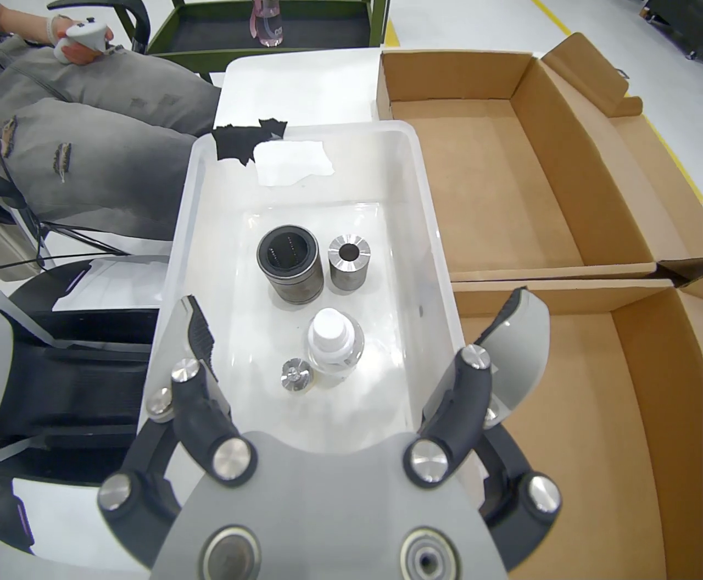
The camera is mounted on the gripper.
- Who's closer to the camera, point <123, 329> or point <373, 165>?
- Comparing point <123, 329> and point <373, 165>, the smaller distance from the camera belongs to point <373, 165>.
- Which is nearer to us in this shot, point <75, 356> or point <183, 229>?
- Comparing how far point <75, 356> and point <183, 229> are from the camera, the nearer is point <183, 229>.
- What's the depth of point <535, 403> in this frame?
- Measured from the camera, point <535, 403> is 22.9 cm away.
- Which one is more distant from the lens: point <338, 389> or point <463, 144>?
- Of point <338, 389> and point <463, 144>, the more distant from the viewpoint is point <463, 144>.
